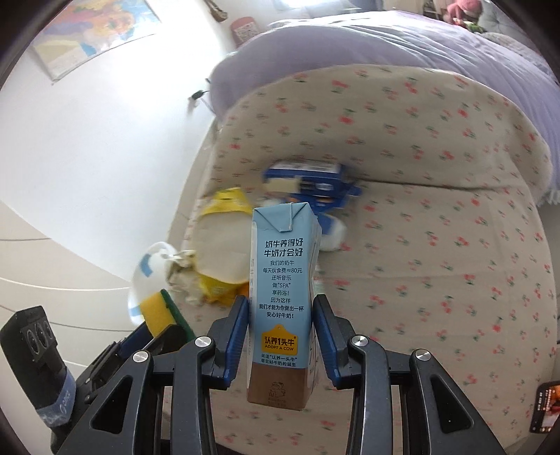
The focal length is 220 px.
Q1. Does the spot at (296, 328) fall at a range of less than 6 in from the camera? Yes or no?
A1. yes

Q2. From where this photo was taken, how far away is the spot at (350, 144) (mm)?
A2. 215 mm, roughly.

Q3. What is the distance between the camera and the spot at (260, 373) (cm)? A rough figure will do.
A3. Maybe 10 cm.

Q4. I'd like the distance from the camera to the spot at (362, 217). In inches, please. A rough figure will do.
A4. Roughly 10 in from the viewpoint.

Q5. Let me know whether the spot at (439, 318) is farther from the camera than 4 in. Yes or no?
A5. yes

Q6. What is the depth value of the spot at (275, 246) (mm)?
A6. About 115 mm.

